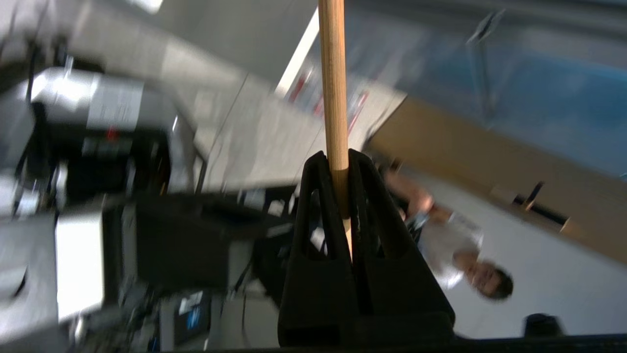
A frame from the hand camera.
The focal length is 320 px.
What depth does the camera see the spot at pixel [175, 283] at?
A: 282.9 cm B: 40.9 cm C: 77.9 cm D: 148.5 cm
B

